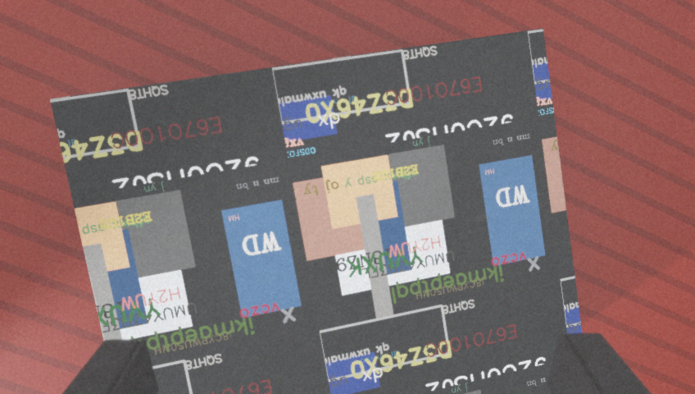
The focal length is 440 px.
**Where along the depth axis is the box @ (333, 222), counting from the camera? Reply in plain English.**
16.7cm, roughly.

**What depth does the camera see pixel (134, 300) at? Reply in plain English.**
About 16.0cm.

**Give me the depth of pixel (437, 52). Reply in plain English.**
16.8cm.

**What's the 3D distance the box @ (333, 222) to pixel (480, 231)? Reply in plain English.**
Roughly 5.8cm in a straight line.

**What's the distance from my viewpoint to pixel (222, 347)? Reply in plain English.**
That's 16.5cm.

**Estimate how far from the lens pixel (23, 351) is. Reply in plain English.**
Estimated at 20.2cm.

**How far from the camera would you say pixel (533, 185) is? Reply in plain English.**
Somewhere near 17.6cm.

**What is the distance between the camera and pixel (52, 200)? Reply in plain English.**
Approximately 19.9cm.

